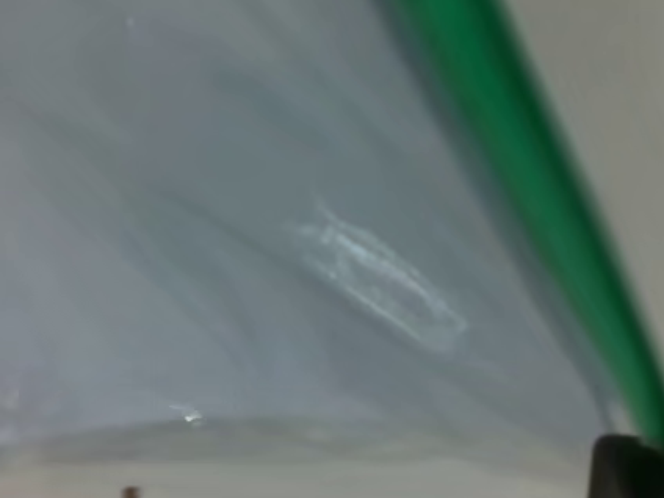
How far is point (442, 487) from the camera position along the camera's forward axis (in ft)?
0.680

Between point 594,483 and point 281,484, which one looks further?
point 281,484

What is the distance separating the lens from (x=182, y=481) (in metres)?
0.222

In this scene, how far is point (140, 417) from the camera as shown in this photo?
225 millimetres

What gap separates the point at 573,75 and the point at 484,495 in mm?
101

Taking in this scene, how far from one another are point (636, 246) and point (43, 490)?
0.150 meters

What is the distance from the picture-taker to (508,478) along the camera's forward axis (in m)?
0.205

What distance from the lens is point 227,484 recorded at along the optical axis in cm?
21.9

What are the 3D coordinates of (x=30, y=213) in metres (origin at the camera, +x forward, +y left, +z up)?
(0.238, 0.076, 0.009)

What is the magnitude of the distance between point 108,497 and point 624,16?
0.168m

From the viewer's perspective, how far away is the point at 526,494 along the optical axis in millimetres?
204

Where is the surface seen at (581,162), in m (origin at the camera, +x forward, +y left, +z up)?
(0.224, -0.058, 0.020)

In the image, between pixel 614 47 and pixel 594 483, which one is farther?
pixel 614 47

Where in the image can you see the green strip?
(508,141)

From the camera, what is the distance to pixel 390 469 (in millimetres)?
210

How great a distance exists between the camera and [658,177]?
0.219 meters
